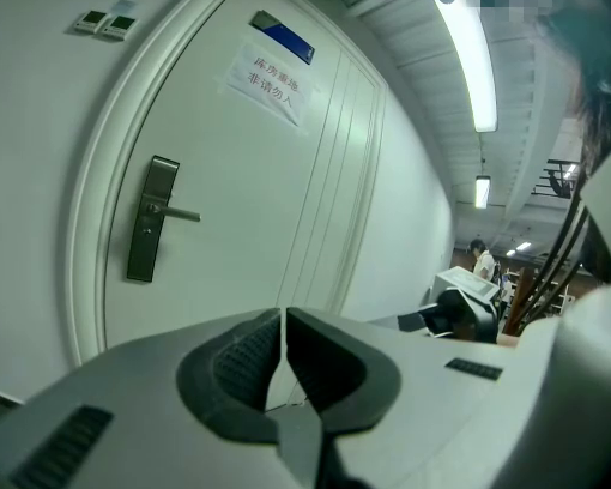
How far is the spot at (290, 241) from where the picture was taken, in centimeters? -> 66.5 centimeters
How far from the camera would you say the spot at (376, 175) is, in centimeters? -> 91.5 centimeters
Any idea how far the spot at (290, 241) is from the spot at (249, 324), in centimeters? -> 58.2 centimeters
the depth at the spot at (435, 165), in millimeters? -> 1828 millimeters
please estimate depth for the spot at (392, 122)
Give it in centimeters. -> 100.6 centimeters
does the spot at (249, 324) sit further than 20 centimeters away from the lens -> No
